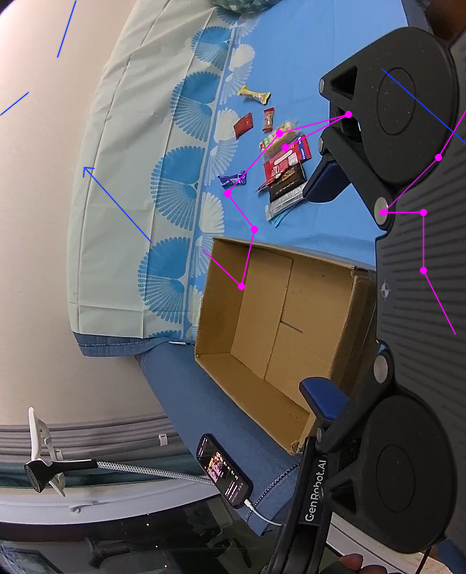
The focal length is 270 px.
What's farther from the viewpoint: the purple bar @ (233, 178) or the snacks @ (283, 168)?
purple bar
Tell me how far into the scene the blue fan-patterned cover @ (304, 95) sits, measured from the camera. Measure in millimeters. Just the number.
472
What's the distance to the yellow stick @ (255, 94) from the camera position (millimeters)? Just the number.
577
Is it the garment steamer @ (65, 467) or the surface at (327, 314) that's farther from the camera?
garment steamer @ (65, 467)
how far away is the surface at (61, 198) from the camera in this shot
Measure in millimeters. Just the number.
711
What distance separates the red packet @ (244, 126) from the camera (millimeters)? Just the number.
643
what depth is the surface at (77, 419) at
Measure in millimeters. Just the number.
900
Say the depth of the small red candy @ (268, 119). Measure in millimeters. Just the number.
567
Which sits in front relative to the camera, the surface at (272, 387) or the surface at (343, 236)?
surface at (343, 236)
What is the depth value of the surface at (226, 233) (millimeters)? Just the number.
722
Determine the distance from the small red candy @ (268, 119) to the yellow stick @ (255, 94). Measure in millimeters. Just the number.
102
